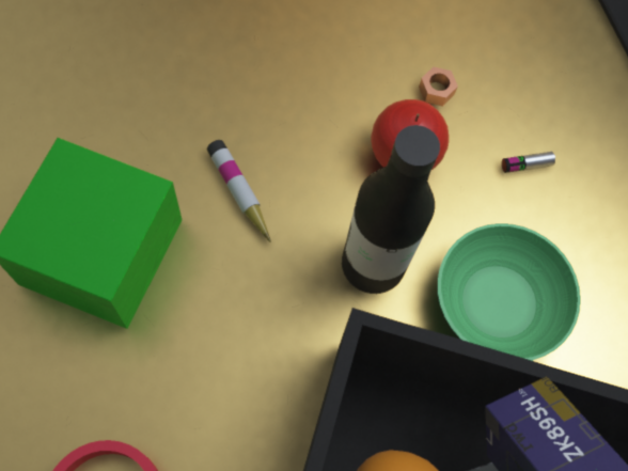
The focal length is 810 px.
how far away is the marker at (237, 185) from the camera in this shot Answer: Approx. 74 cm.
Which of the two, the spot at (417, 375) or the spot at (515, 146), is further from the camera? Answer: The spot at (515, 146).
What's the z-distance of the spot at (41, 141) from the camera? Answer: Approx. 77 cm.
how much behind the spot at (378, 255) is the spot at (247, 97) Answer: Approx. 16 cm.
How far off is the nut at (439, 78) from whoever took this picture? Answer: Approx. 81 cm.
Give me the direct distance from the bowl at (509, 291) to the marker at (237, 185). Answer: Approx. 27 cm.
